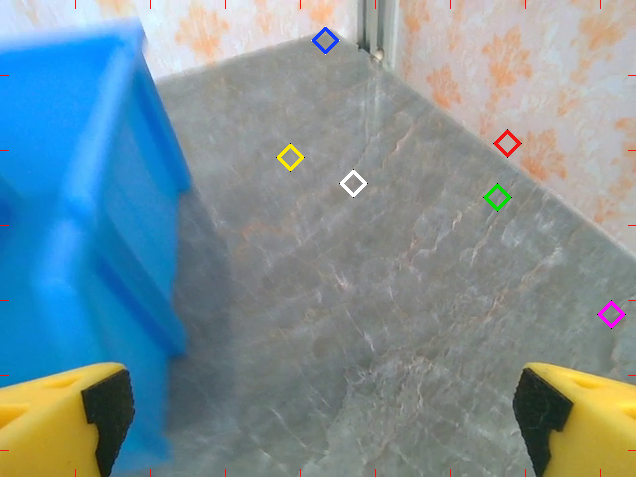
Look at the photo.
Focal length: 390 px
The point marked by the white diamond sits 30.2 centimetres from the camera.
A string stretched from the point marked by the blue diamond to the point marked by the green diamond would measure 30.5 centimetres.
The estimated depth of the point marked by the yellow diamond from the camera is 32.7 centimetres.
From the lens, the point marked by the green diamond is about 28.3 centimetres away.
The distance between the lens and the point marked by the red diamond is 38.0 centimetres.
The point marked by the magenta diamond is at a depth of 21.9 centimetres.
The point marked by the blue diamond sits 46.8 centimetres from the camera.
